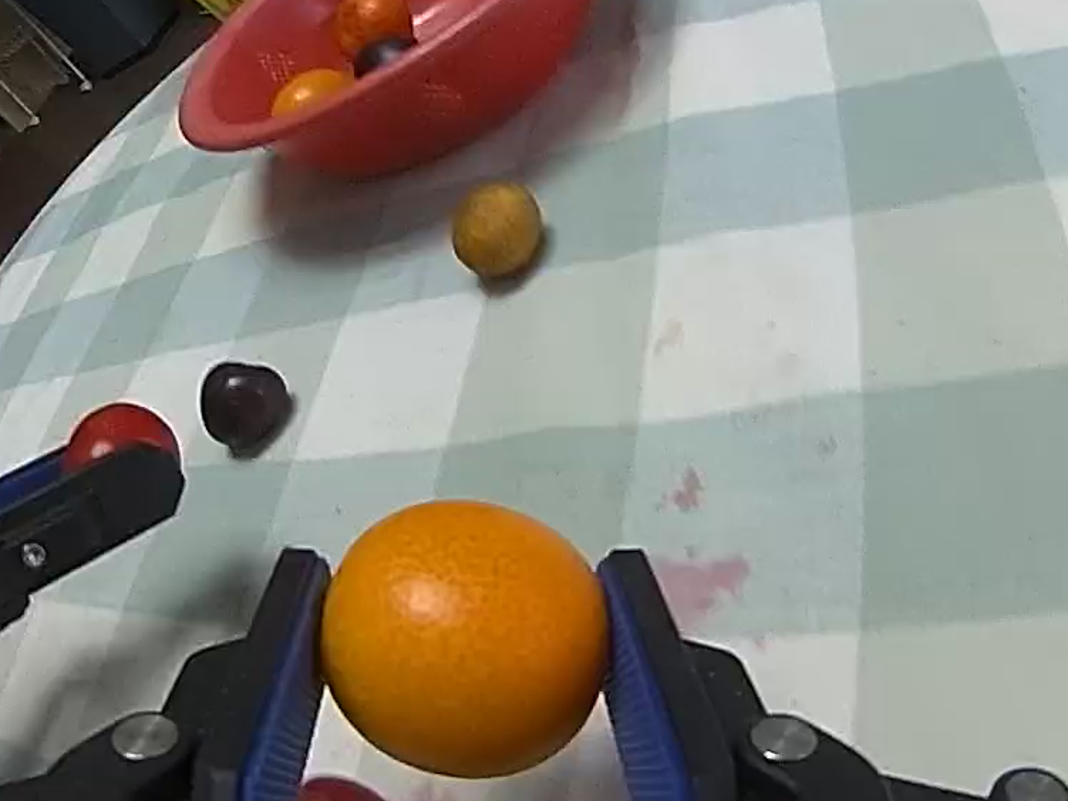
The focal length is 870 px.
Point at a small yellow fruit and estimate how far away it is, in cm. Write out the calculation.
Pixel: (499, 222)
Edge pixels: (497, 182), (497, 278)
Span in the image = 278 − 182 = 96 px
Real span ≈ 2.7 cm
Depth = focal length × real span ÷ span in the image = 870 × 2.7 ÷ 96 = 24.5 cm
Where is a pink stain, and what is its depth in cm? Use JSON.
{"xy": [697, 588], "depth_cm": 16.9}
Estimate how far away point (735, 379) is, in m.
0.196
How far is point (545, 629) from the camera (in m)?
0.103
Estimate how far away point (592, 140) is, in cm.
27.8
